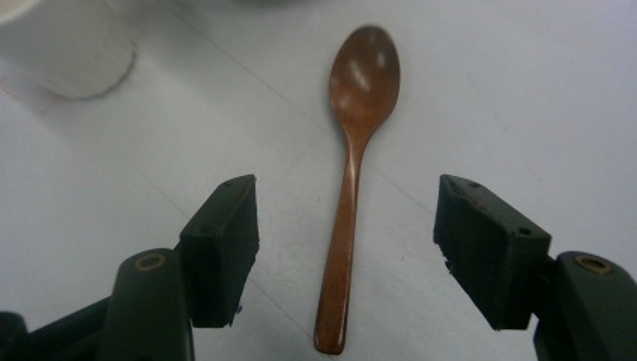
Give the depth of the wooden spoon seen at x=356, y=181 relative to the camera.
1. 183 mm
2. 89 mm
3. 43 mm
1.
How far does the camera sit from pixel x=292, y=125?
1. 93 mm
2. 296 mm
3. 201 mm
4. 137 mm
3.
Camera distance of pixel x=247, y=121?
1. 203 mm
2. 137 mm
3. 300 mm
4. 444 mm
1.
